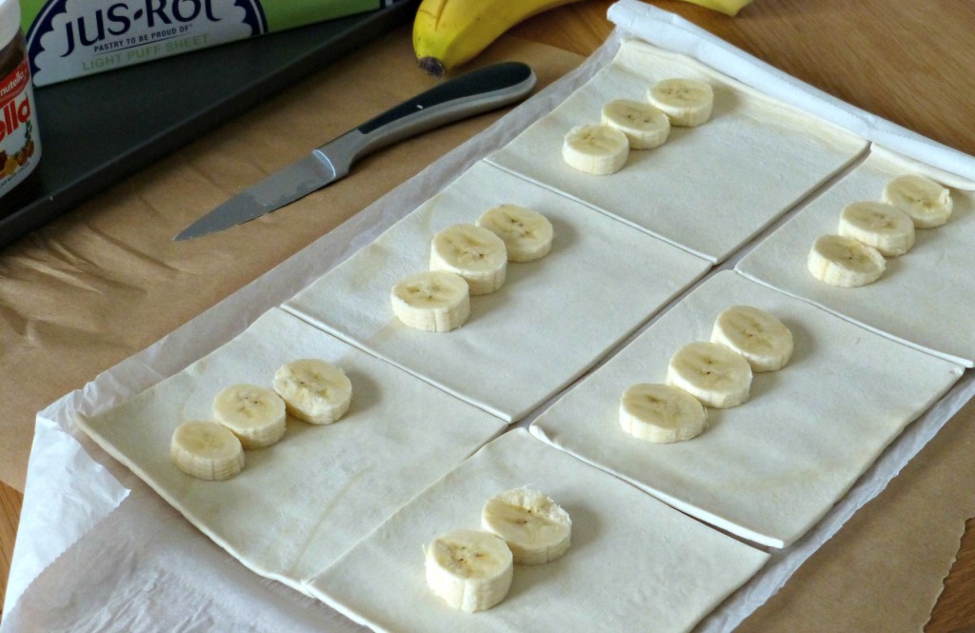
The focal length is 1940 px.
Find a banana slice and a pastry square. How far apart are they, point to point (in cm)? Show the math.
Banana slice: at (661, 413), depth ≈ 71.8 cm
Pastry square: at (567, 589), depth ≈ 66.0 cm
Difference in the image plane ≈ 6.8 cm
Depth difference = 71.8 - 66.0 = 5.8 cm
Distance = √(difference in the image plane² + depth difference²) = √(6.8² + 5.8²) = 8.9 cm
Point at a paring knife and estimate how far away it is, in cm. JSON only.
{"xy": [371, 141], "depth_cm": 86.5}
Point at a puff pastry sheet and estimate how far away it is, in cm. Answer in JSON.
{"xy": [308, 461], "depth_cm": 70.3}
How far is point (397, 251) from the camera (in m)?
0.802
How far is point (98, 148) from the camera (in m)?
0.852
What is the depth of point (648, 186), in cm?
84.4
